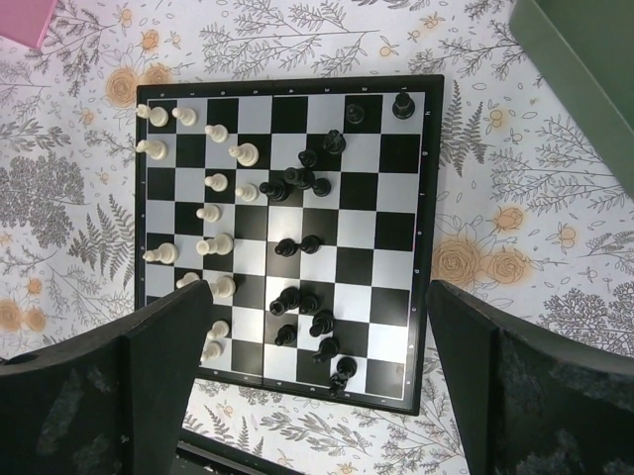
How far does the TCP still need to travel forward to reach the level of the chessboard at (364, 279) in millimeters? Leave out the unit.
106
In order to align with the chessboard, should the arm translate left or right?
right
What distance along the pointing axis separates the jaws from the small black pawn at (324, 319) in millimeters? Leave out the unit.
81
